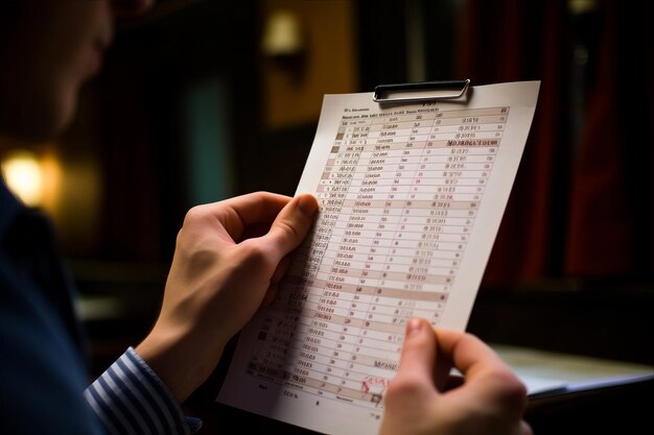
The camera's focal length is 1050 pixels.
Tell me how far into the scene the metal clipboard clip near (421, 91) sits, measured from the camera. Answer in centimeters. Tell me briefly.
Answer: The metal clipboard clip near (421, 91) sits 104.0 centimeters from the camera.
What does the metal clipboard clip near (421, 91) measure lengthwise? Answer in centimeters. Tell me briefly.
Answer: The length of the metal clipboard clip near (421, 91) is about 9.5 centimeters.
